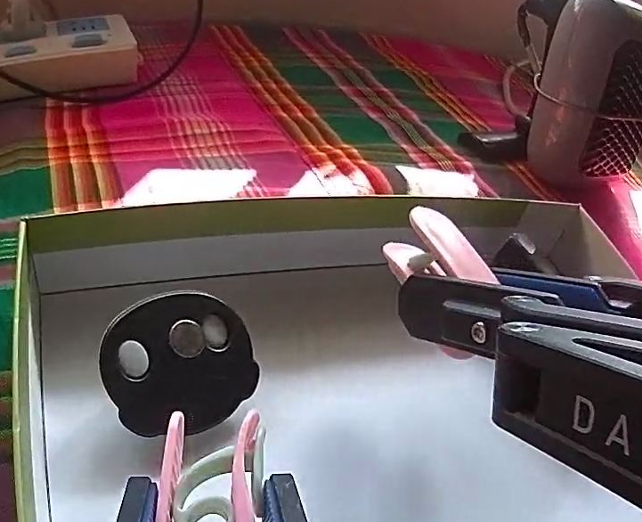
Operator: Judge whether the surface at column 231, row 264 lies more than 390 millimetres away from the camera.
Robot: No.
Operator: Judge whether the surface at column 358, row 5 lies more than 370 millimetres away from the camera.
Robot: Yes.
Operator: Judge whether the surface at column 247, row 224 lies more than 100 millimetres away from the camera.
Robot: Yes.
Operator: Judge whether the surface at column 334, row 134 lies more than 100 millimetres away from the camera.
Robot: Yes.
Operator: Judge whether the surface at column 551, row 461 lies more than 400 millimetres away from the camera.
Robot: No.
